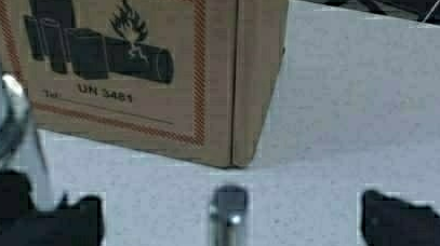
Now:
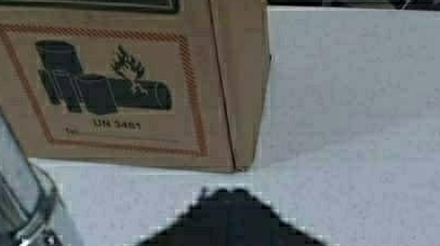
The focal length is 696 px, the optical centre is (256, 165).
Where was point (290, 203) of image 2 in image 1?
[290, 211]
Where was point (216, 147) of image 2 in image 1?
[214, 136]
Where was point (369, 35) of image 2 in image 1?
[393, 43]
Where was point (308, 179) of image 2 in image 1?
[312, 188]
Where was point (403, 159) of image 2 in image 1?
[420, 180]
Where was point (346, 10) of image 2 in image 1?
[370, 14]
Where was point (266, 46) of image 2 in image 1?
[282, 37]
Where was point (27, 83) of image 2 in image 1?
[8, 30]
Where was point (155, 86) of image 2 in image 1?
[157, 53]
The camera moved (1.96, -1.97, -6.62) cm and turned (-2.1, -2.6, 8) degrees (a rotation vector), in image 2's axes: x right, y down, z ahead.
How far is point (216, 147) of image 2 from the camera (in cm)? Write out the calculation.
Match in image 1: (214, 136)
Lens distortion: small
Corrected for the turn = (214, 136) rotated by (2.1, 2.6, -8) degrees = (240, 114)
Shift in y = 114 − 147 = -33 px
Pixels from centre = 114 − 165 = -51 px
Depth = (focal length × move down − pixels from centre × move ahead) / shift = (696 × (-1.97) − (-51) × (-6.62)) / (-33) = (-1371.12 − 337.62) / (-33) = -1708.74 / (-33) = 51.8 cm
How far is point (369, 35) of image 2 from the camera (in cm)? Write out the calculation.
Match in image 1: (393, 43)
Lens distortion: small
Corrected for the turn = (393, 43) rotated by (2.1, 2.6, -8) degrees = (407, -5)
Shift in y = -5 − 35 = -40 px
Pixels from centre = -5 − 165 = -170 px
Depth = (focal length × move down − pixels from centre × move ahead) / shift = (696 × (-1.97) − (-170) × (-6.62)) / (-40) = (-1371.12 − 1125.4) / (-40) = -2496.52 / (-40) = 62.4 cm
